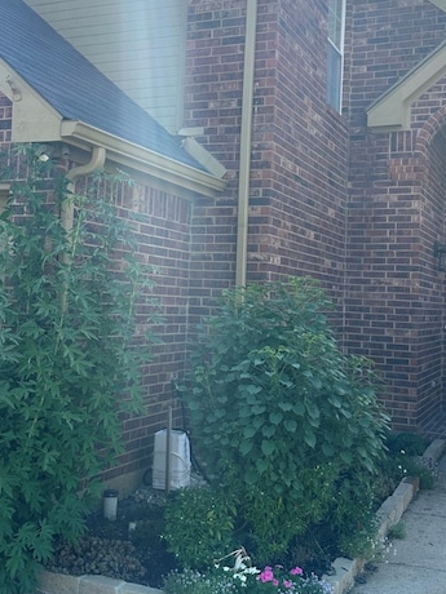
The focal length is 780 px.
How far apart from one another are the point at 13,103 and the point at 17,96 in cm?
9

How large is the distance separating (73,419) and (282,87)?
13.6 ft

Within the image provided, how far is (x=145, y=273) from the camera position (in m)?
6.12

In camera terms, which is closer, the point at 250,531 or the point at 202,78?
the point at 250,531

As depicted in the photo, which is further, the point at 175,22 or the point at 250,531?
the point at 175,22

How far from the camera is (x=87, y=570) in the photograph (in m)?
4.83

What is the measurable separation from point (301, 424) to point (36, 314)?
5.81 ft

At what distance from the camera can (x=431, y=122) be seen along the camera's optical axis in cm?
927

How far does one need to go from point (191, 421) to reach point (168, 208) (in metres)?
2.18

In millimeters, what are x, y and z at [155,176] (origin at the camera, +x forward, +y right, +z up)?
(6301, -546, 983)

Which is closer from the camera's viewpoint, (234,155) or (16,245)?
(16,245)

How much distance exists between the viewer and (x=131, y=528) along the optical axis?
5441 millimetres

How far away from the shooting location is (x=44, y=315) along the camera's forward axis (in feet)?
15.2

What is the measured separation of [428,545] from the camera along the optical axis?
6.03 m

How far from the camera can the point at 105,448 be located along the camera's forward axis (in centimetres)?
553

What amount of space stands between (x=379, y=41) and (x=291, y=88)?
8.75ft

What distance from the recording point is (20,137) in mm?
5236

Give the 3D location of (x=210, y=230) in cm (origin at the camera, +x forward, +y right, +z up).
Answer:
(731, -12, 63)

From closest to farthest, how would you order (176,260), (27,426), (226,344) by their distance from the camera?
(27,426) → (226,344) → (176,260)

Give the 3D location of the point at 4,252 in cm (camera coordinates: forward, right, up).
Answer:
(484, -136, 28)

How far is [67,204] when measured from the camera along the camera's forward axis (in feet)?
16.8

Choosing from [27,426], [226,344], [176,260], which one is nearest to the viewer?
[27,426]

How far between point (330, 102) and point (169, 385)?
4.11 meters
